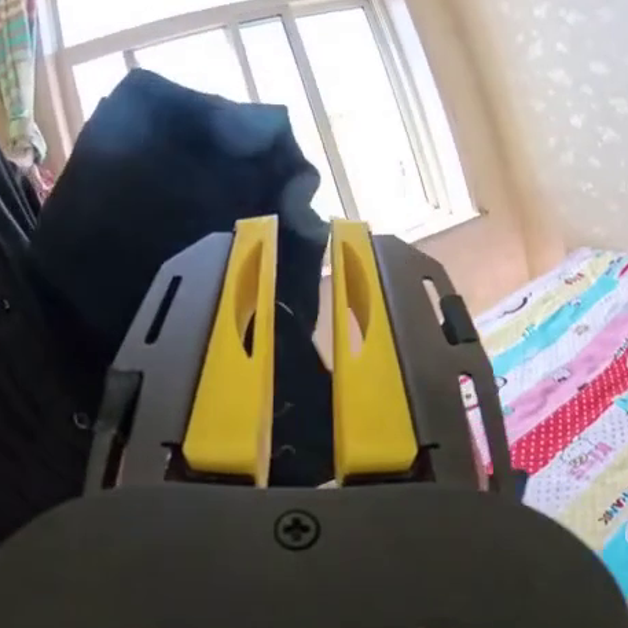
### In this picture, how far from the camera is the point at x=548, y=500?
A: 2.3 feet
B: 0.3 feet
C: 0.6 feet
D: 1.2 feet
A: 2.3 feet

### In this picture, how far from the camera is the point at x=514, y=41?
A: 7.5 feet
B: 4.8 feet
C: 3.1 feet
B: 4.8 feet

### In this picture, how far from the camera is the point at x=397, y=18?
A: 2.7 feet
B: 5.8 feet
B: 5.8 feet

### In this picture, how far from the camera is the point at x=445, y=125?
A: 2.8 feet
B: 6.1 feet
B: 6.1 feet

